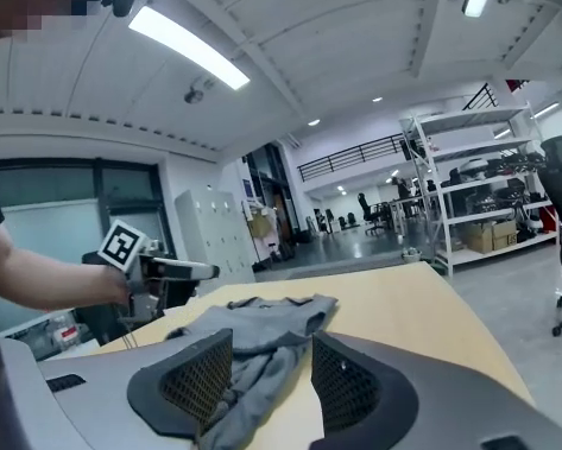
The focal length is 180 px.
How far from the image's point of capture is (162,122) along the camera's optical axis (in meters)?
2.113

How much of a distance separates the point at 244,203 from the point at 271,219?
79.8 centimetres

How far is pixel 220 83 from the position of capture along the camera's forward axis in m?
1.854

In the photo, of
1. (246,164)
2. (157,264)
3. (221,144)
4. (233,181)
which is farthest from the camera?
(246,164)

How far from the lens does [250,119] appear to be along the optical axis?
2784 millimetres

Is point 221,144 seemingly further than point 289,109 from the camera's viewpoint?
Yes

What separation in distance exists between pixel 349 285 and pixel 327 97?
305.0 centimetres

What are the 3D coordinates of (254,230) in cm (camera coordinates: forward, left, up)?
(392.6, 57.3, -12.8)

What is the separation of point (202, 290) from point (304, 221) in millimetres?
3626

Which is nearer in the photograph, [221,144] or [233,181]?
[221,144]

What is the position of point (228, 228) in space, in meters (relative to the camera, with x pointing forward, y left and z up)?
(2.698, 0.804, -0.047)

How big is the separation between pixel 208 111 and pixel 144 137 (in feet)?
3.261

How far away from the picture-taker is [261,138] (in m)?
3.128

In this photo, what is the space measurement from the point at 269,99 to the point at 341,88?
113.9cm

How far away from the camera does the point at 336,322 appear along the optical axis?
1.213 ft

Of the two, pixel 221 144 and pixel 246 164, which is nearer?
pixel 221 144

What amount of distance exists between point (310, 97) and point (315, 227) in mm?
3384

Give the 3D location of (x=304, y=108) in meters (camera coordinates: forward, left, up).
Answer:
(2.740, -0.401, 1.922)

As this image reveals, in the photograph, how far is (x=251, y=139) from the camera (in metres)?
3.196

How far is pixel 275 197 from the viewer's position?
17.232ft

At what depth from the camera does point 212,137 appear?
9.644ft

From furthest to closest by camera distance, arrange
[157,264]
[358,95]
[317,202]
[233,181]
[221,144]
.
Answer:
[317,202]
[233,181]
[221,144]
[358,95]
[157,264]

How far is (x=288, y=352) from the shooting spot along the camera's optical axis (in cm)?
24.2
